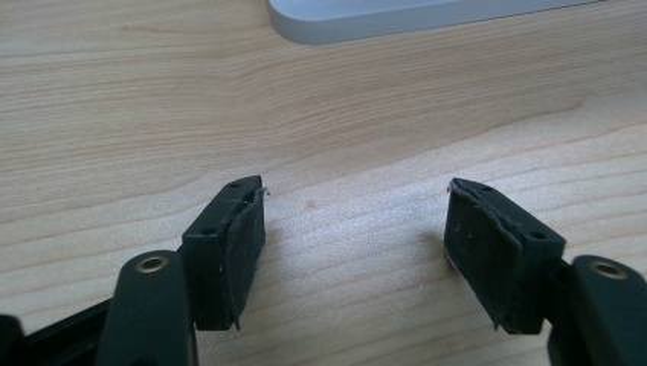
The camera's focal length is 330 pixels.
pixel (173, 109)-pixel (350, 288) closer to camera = pixel (350, 288)
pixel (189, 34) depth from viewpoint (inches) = 6.3
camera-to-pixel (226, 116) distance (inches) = 5.3
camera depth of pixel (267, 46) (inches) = 6.1
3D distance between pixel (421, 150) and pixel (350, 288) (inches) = 2.3
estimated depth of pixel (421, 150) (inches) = 5.0
